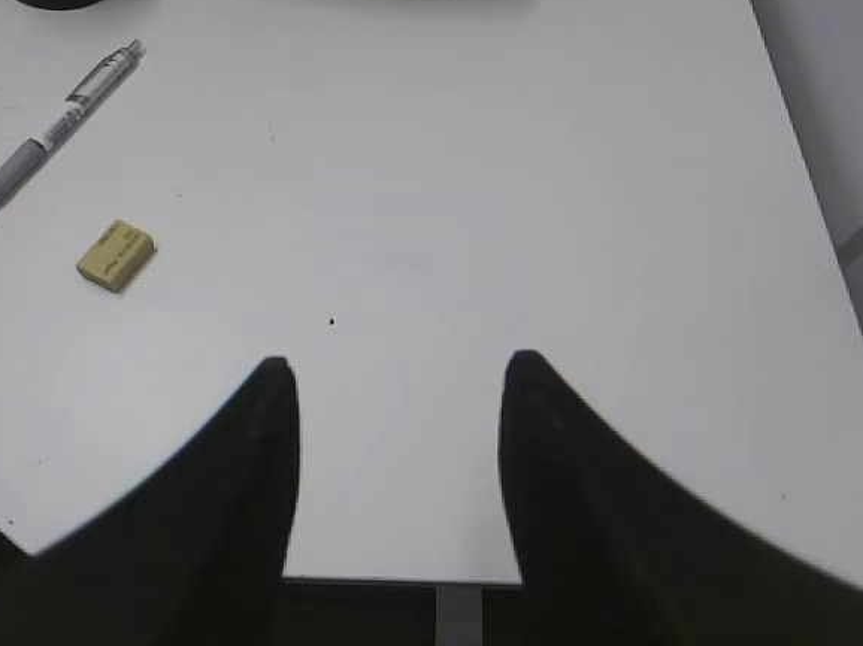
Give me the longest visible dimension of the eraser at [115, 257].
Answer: It's about 3cm long.
